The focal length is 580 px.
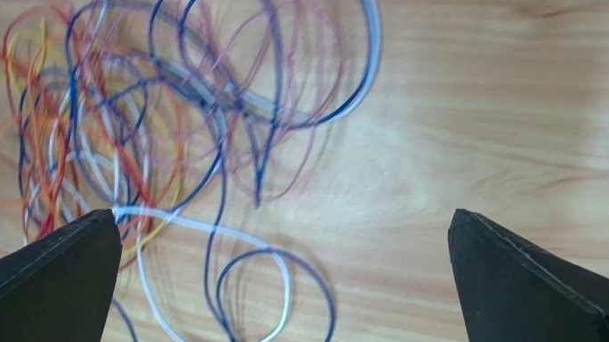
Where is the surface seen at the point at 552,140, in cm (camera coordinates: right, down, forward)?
(9.9, -1.2, 23.4)

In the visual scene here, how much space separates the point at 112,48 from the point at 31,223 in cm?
13.2

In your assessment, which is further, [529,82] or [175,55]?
[175,55]

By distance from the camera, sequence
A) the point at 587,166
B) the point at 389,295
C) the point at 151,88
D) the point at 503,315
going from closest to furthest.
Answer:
the point at 503,315
the point at 587,166
the point at 389,295
the point at 151,88

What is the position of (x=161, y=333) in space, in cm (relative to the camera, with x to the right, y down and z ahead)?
(-8.3, 9.5, 33.6)

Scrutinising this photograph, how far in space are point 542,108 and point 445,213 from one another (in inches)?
2.35

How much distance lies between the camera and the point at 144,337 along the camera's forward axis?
0.342 meters

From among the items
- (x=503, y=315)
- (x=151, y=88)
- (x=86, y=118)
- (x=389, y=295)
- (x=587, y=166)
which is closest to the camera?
(x=503, y=315)

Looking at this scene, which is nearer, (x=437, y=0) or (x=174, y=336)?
(x=437, y=0)

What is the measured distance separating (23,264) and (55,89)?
0.253 meters

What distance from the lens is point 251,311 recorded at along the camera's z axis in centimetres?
30.8

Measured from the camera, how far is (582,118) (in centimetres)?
22.9

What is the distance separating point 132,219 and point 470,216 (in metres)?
0.235

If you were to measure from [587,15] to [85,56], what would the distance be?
248 millimetres

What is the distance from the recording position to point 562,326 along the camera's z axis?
8.9 cm

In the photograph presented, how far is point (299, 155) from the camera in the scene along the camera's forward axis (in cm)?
27.8

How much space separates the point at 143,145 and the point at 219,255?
0.239 feet

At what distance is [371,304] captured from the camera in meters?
0.281

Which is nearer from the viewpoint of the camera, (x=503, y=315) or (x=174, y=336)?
(x=503, y=315)

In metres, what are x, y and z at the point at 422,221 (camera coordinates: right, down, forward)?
(0.053, 0.023, 0.262)

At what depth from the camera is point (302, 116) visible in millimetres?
274

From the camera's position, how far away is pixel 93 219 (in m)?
0.132

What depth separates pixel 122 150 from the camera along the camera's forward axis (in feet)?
1.044
